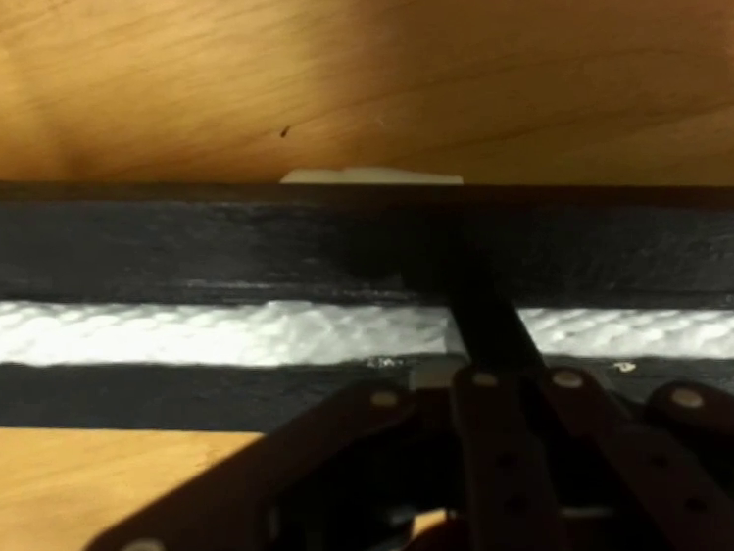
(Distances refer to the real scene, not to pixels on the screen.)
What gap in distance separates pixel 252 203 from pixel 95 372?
0.214ft

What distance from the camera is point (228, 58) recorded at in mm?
203

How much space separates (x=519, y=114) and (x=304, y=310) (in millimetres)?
88

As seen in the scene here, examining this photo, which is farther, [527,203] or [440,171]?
[440,171]

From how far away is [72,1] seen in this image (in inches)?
7.79

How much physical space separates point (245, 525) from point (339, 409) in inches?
1.18

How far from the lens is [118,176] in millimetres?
221

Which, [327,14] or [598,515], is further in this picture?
[327,14]

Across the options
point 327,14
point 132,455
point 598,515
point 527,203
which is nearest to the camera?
point 598,515

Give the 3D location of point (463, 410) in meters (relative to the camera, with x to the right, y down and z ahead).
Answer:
(0.015, 0.022, 0.116)

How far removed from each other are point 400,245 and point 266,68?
75 mm

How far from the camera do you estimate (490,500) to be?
0.292 ft

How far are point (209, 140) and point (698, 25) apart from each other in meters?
0.141

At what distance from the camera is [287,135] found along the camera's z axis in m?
0.214

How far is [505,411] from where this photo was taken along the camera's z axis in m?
0.116

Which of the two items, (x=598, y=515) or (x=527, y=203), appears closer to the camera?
(x=598, y=515)

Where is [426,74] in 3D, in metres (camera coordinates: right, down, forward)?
(0.017, -0.057, 0.204)

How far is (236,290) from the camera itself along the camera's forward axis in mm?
173

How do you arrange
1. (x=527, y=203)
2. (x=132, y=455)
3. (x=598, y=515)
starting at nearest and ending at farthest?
(x=598, y=515) → (x=527, y=203) → (x=132, y=455)

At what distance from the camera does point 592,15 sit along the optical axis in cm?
19.5

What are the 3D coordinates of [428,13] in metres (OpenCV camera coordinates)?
(0.017, -0.071, 0.196)

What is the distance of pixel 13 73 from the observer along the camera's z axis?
208 mm

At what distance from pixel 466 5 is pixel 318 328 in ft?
0.316
